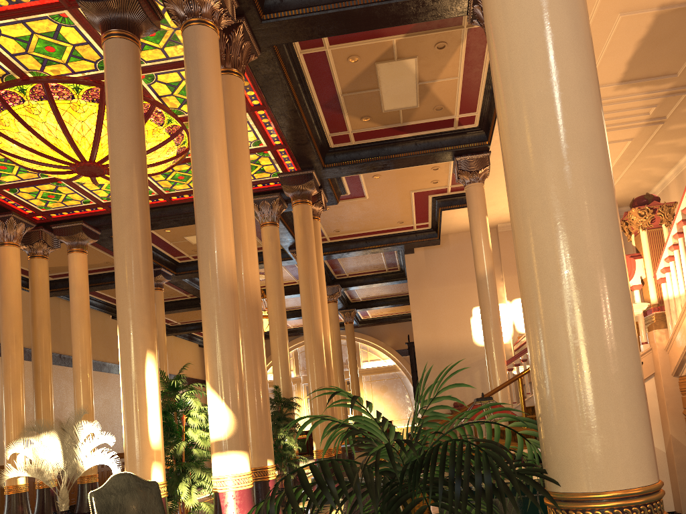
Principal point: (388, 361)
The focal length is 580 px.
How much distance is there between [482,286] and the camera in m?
10.5

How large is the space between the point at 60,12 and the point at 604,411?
25.0 feet

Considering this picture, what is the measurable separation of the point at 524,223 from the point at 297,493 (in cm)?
124

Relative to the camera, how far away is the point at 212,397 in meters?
5.36

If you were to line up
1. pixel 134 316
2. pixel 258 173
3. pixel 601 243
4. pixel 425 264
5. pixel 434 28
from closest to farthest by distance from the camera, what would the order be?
1. pixel 601 243
2. pixel 134 316
3. pixel 434 28
4. pixel 258 173
5. pixel 425 264

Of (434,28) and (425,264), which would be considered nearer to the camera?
(434,28)

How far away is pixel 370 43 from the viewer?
768 cm

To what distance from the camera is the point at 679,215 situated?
5318mm

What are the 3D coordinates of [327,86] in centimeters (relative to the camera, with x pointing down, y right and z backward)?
(-401, -96, -852)

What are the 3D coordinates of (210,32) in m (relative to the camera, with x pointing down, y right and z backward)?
(-3.27, -1.82, -5.80)

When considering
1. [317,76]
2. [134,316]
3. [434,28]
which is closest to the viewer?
[134,316]

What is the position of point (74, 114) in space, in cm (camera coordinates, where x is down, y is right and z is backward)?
(-333, -430, -788)

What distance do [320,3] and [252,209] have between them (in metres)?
2.44

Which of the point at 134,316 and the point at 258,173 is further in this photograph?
the point at 258,173

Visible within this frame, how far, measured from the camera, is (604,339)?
1777mm

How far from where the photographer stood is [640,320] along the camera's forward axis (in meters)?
6.10

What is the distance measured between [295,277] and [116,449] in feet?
26.9

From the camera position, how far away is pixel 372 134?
10.0 metres

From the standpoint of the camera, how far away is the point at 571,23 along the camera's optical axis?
6.24 ft

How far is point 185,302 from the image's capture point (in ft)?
64.4

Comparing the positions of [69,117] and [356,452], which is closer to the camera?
[69,117]

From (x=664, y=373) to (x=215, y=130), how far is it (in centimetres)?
509

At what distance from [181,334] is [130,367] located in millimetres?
19505
